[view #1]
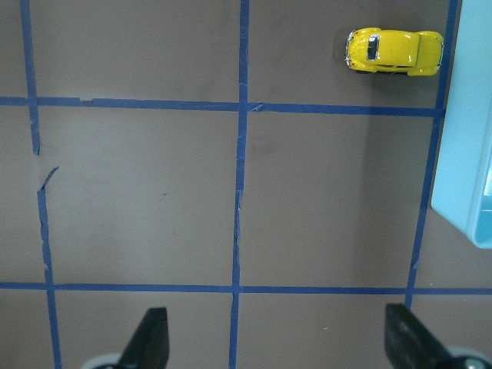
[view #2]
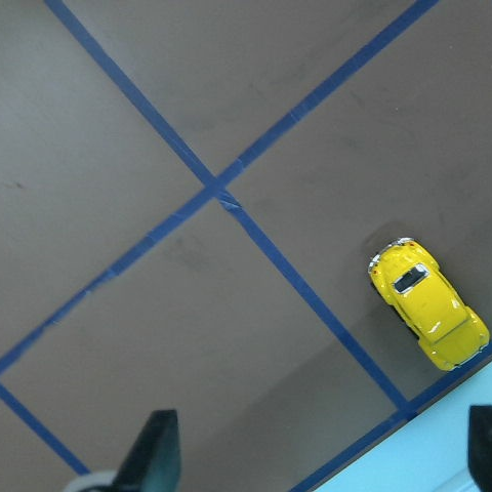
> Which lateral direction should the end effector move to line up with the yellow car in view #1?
right
